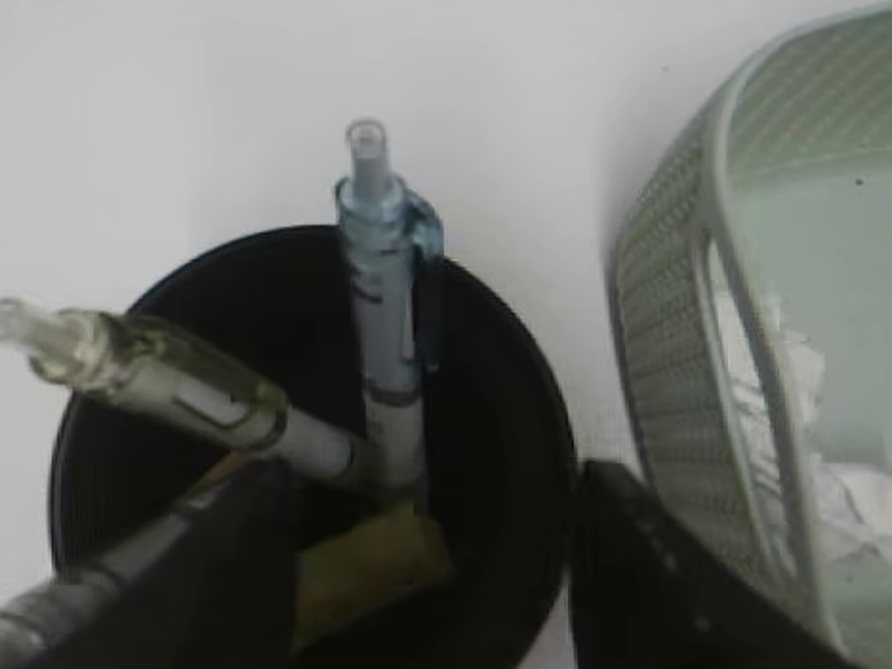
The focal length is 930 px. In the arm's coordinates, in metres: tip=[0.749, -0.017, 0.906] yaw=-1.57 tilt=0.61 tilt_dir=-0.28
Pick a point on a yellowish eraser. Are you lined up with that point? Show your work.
Yellowish eraser: pixel (366, 561)
Spot straight below the gripper: (359, 524)
Error right in the image ≈ 0.001 m
Error up in the image ≈ -0.007 m
Image right, in the arm's axes = (cos(yaw), sin(yaw)) = (cos(-1.57), sin(-1.57)) = (0.001, -1.000)
Image up, in the arm's axes = (-sin(yaw), cos(yaw)) = (1.000, 0.001)
Move = error right * image right + error up * image up = 0.001 * (0.001, -1.000) + (-0.007) * (1.000, 0.001) = (-0.007, -0.001) m
Target = tip + move = (0.749, -0.017) + (-0.007, -0.001) = (0.742, -0.018) m
Length of the move = sqrt((-0.007)^2 + (-0.001)^2) = 0.007 m
Lined up (within 0.02 m)? 0.007 < 0.02, so yes
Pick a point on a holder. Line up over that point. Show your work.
Holder: pixel (551, 406)
Spot straight below the gripper: (359, 524)
Error right in the image ≈ 0.027 m
Error up in the image ≈ 0.022 m
Image right, in the arm's axes = (cos(yaw), sin(yaw)) = (cos(-1.57), sin(-1.57)) = (0.001, -1.000)
Image up, in the arm's axes = (-sin(yaw), cos(yaw)) = (1.000, 0.001)
Move = error right * image right + error up * image up = 0.027 * (0.001, -1.000) + 0.022 * (1.000, 0.001) = (0.022, -0.027) m
Target = tip + move = (0.749, -0.017) + (0.022, -0.027) = (0.771, -0.044) m
Length of the move = sqrt(0.022^2 + (-0.027)^2) = 0.035 m
Already lined up (within 0.02 m)? 0.035 >= 0.02, so no
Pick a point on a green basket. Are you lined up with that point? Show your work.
Green basket: pixel (681, 332)
Spot straight below the gripper: (359, 524)
Error right in the image ≈ 0.070 m
Error up in the image ≈ 0.042 m
Image right, in the arm's axes = (cos(yaw), sin(yaw)) = (cos(-1.57), sin(-1.57)) = (0.001, -1.000)
Image up, in the arm's axes = (-sin(yaw), cos(yaw)) = (1.000, 0.001)
Move = error right * image right + error up * image up = 0.070 * (0.001, -1.000) + 0.042 * (1.000, 0.001) = (0.042, -0.070) m
Target = tip + move = (0.749, -0.017) + (0.042, -0.070) = (0.791, -0.087) m
Length of the move = sqrt(0.042^2 + (-0.070)^2) = 0.082 m
Lined up (within 0.02 m)? 0.082 >= 0.02, so no
